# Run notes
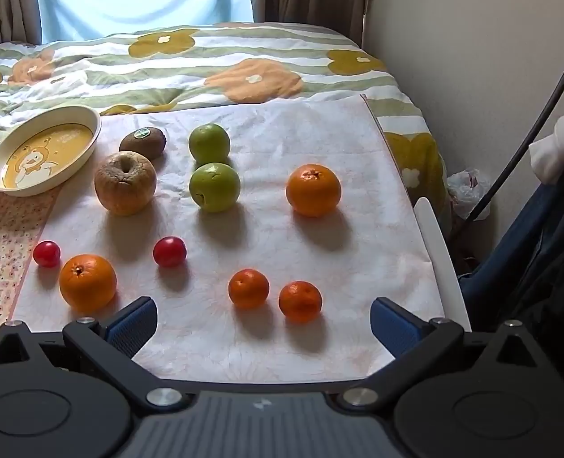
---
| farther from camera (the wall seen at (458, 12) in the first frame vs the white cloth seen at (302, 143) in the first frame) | the wall |
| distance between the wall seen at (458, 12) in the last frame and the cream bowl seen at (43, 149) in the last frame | 1105 millimetres |
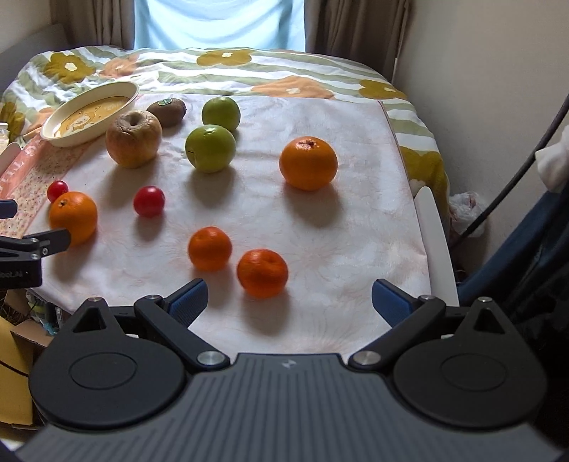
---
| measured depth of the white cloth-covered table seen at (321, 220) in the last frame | 256 millimetres |
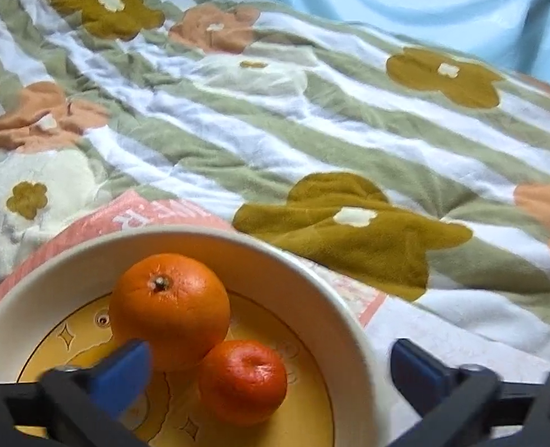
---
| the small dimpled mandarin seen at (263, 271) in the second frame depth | 185 millimetres |
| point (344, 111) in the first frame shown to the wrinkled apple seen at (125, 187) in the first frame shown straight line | 357 millimetres |
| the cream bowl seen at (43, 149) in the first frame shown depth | 411 millimetres |
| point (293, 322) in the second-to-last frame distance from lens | 188 millimetres |
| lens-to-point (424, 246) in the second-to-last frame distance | 229 millimetres |
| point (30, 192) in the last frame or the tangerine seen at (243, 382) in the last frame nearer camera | the tangerine seen at (243, 382) in the last frame |
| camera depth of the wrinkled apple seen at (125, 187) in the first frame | 316 millimetres |
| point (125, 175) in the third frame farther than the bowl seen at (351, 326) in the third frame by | 436 millimetres |
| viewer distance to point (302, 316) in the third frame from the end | 282 millimetres |
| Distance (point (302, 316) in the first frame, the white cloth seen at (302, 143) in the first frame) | 259 millimetres |
